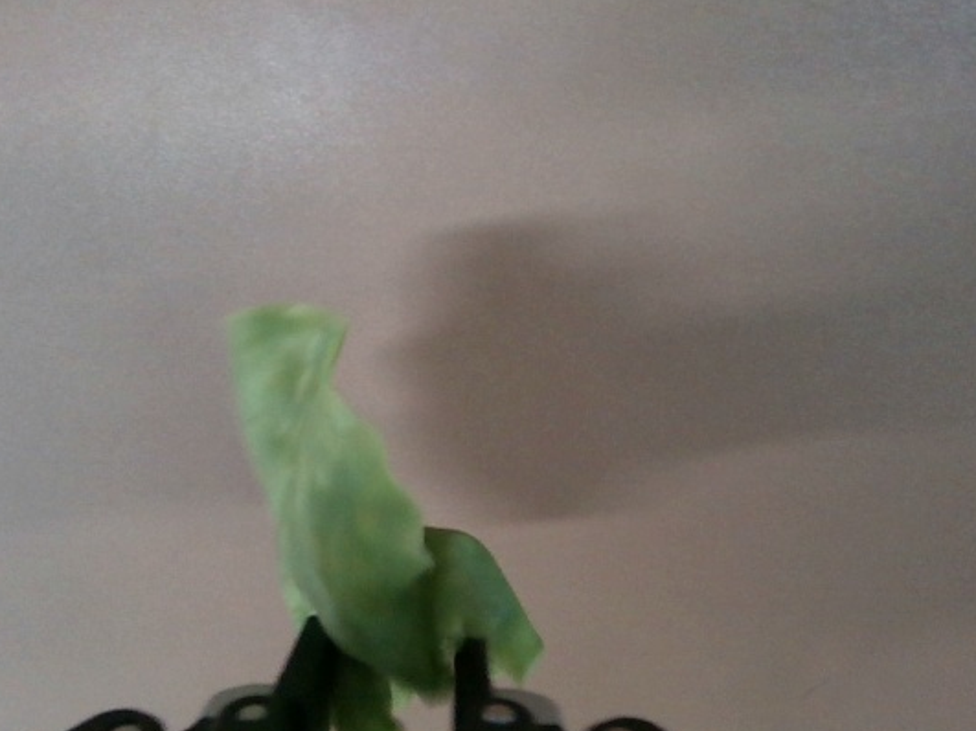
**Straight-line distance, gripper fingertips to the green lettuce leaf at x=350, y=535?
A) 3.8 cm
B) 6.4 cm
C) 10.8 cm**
A)

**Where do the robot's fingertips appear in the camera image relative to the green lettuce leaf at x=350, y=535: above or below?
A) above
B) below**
B)

